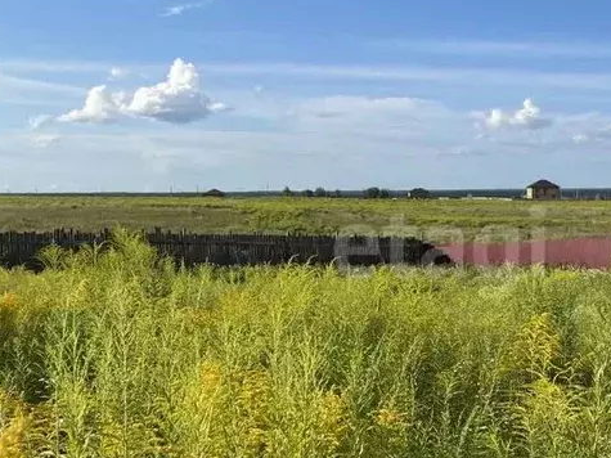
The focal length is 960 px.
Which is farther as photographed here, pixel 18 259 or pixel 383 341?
pixel 18 259

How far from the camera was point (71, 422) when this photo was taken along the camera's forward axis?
3.24 m

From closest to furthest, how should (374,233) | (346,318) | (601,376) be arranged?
(601,376) < (346,318) < (374,233)

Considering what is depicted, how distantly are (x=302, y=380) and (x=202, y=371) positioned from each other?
1.82ft

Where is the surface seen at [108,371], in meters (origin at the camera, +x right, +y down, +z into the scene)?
(-0.76, 0.56, 3.88)

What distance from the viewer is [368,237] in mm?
27192

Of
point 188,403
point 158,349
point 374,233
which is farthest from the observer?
point 374,233

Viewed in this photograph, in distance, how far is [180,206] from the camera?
237 feet

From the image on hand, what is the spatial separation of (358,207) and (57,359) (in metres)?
66.3

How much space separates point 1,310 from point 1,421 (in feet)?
14.3

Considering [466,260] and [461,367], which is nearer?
[461,367]

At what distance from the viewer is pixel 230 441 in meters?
3.12

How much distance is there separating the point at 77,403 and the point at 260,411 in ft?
2.71

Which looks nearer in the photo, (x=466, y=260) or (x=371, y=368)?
(x=371, y=368)

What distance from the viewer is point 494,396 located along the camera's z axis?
5.68 meters

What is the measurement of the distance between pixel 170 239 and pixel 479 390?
1971 cm

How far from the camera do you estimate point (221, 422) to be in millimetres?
3307

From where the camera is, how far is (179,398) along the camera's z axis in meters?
3.72

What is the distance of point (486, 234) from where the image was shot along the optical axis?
3913cm

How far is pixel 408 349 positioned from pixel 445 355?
35cm

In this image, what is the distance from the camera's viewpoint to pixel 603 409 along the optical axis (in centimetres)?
370

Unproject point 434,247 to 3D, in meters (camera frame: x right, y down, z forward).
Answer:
(3.55, 0.52, 26.38)

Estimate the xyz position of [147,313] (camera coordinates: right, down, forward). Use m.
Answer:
(-0.92, 0.50, 5.86)
